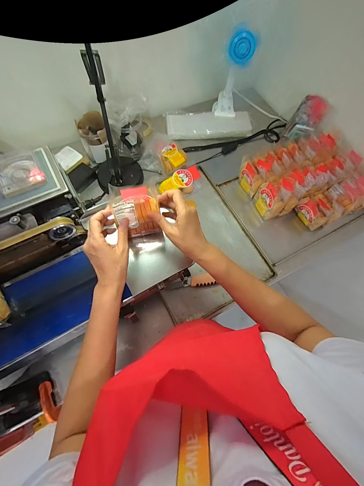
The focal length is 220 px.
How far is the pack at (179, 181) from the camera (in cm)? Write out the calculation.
Opposite edges: (158, 186), (201, 175)
True span ≈ 14.1 cm
Apparent span = √((201 − 158)² + (186 − 175)²) = 44 px
Depth = focal length × true span / apparent span = 220 × 14.1 / 44 = 70.5 cm
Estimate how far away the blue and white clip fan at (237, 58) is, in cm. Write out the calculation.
Opposite edges: (248, 28), (219, 116)
True span ≈ 30.7 cm
Apparent span = √((248 − 219)² + (116 − 28)²) = 93 px
Depth = focal length × true span / apparent span = 220 × 30.7 / 93 = 72.6 cm
